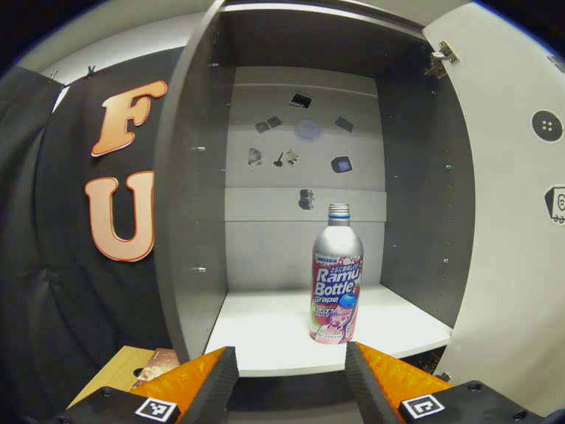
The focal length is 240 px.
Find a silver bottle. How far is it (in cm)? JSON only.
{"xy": [337, 283], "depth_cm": 25.9}
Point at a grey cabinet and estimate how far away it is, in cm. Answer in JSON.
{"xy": [189, 217], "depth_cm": 23.9}
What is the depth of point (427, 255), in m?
0.35
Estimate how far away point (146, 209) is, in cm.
62.8
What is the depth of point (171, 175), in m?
0.18
